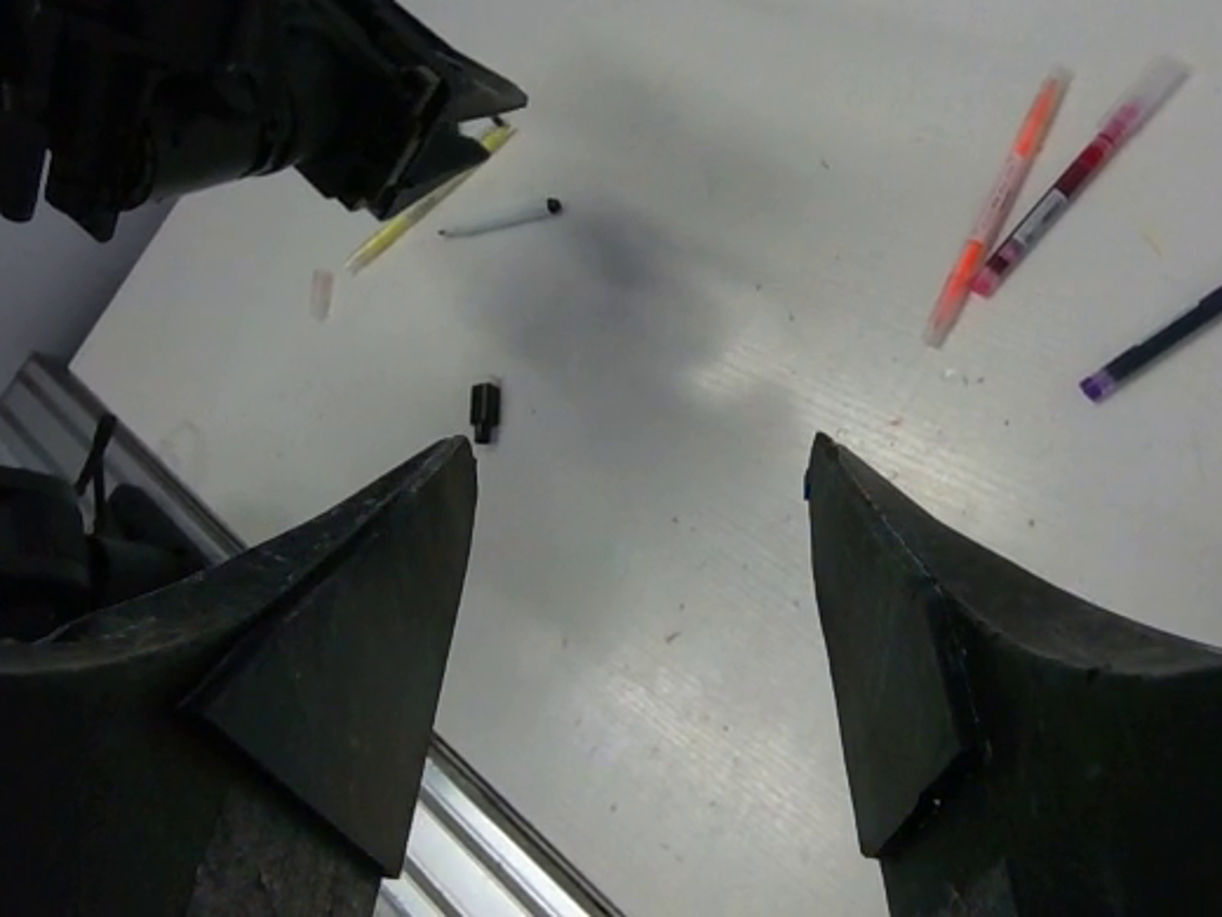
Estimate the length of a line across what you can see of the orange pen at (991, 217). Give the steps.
Physical size ≈ 15.5 cm
Edges: (930, 344), (1063, 69)
Size in pixels = √((1063 − 930)² + (344 − 69)²) = 305 px
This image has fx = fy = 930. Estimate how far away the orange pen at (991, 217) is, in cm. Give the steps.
Depth = focal length × physical size / size in pixels = 930 × 15.5 / 305 = 47.3 cm
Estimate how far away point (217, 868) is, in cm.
7.0
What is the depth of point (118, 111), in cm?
30.2
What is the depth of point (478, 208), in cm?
59.0
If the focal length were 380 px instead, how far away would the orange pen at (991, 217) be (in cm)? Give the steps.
Depth = focal length × physical size / size in pixels = 380 × 15.5 / 305 = 19.3 cm
